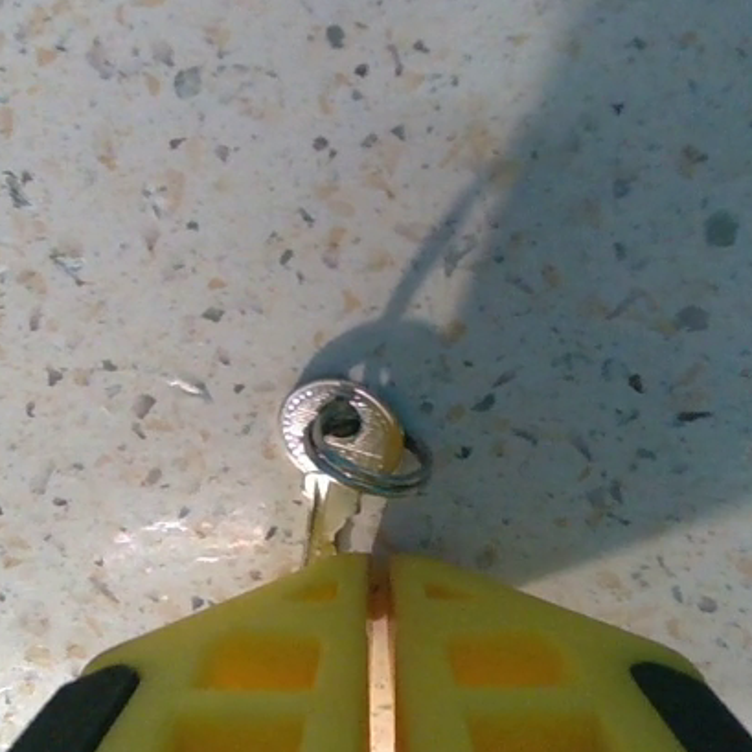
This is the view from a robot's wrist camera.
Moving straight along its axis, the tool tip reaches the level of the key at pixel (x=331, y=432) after 0.6 cm.
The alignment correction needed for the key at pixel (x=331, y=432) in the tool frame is 0.6 cm to the left and 2.1 cm up.
